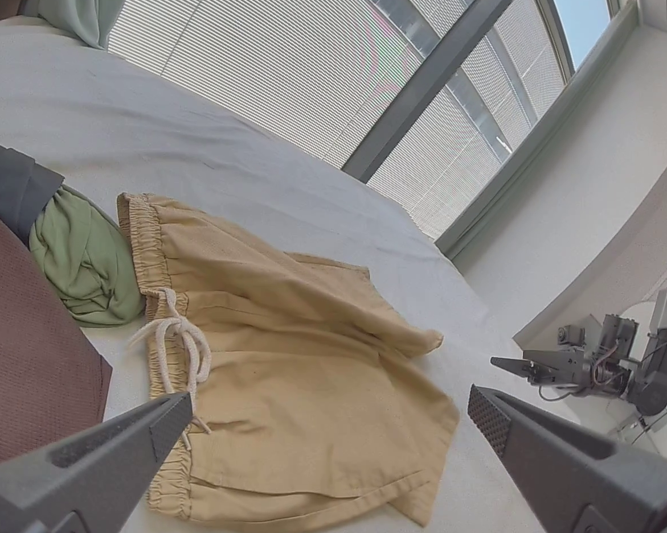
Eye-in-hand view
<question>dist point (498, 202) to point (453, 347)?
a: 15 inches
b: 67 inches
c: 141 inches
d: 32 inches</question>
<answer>b</answer>
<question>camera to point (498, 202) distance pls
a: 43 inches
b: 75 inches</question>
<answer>b</answer>
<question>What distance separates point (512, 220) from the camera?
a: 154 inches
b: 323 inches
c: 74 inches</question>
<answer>c</answer>
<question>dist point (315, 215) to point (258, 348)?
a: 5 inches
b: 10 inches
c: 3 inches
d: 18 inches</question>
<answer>d</answer>
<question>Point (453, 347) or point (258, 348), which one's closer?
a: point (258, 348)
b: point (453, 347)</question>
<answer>a</answer>
